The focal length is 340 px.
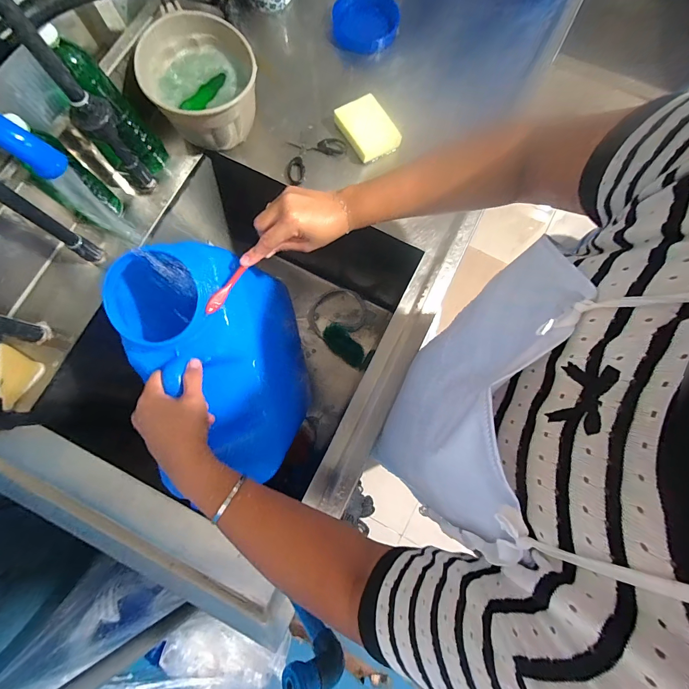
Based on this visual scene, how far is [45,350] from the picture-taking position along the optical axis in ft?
1.759

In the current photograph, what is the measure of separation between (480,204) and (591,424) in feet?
0.991

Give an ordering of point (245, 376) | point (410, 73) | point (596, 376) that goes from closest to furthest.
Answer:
point (596, 376)
point (245, 376)
point (410, 73)

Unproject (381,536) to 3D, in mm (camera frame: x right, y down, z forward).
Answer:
(140, 721, 1285)

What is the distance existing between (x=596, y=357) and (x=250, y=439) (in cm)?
37.3

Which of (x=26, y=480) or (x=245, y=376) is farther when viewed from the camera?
(x=26, y=480)

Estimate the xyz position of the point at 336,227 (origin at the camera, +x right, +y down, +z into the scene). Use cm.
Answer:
(-0.9, -14.6, 42.8)

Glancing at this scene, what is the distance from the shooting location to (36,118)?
0.488m

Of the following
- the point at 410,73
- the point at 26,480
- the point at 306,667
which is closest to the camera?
the point at 306,667

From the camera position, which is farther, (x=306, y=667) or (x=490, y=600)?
(x=306, y=667)

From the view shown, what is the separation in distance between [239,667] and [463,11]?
1.274 meters

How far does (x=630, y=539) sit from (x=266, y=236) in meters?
0.393

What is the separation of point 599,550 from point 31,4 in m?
0.710

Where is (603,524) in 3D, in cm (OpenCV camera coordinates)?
(12.9, 9.0, 17.1)

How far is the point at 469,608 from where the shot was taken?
0.216 metres

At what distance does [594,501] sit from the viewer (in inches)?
7.00

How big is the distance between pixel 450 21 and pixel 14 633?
1.256m

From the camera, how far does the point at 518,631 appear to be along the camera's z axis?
188 millimetres

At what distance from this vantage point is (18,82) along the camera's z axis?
1.459ft

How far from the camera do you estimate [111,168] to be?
59.3cm

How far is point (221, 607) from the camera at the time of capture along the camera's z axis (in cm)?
46.9

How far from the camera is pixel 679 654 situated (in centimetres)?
13.7
